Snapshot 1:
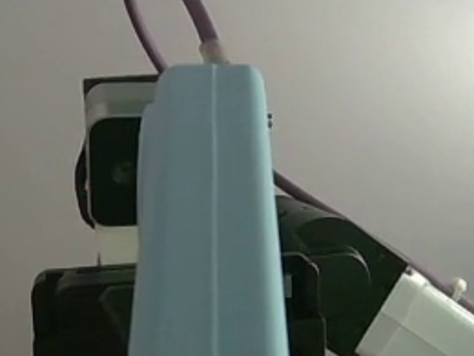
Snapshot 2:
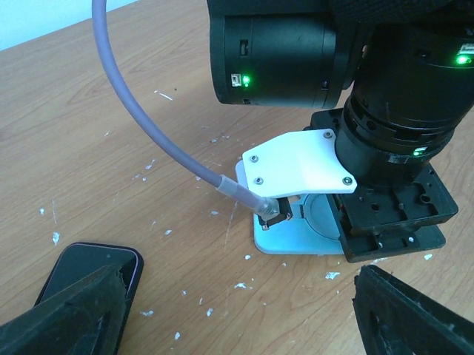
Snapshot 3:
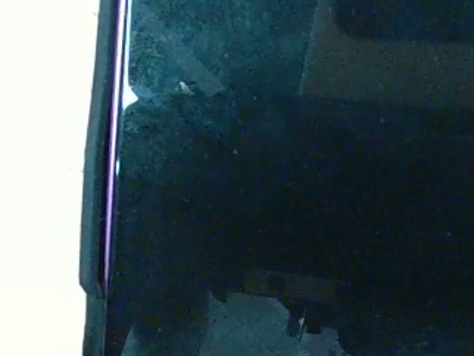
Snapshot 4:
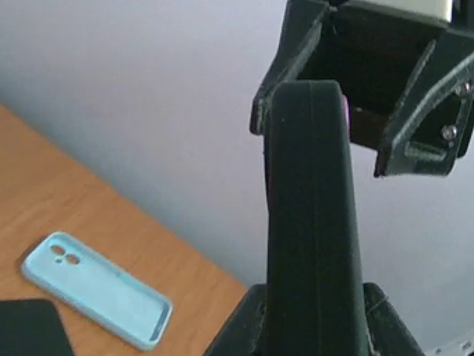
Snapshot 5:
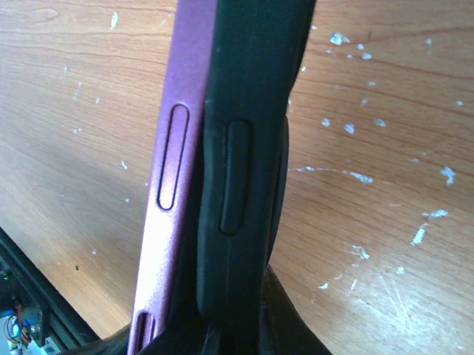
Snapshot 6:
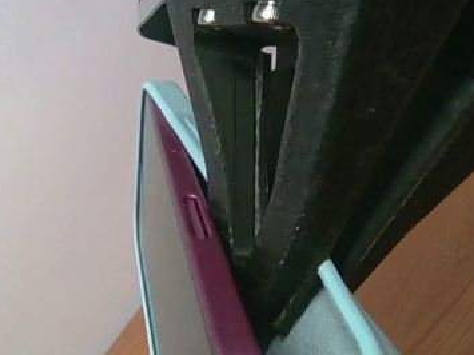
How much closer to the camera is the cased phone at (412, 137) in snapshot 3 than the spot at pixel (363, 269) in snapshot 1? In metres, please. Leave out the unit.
0.264
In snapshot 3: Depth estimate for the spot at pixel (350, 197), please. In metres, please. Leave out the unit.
0.069
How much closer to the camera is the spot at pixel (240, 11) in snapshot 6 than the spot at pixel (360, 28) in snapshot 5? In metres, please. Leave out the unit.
0.041
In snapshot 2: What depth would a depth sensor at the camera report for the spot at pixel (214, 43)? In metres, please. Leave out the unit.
0.123
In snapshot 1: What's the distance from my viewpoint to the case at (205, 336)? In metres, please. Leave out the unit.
0.069
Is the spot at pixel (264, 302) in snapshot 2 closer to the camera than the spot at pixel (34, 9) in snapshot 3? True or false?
False.
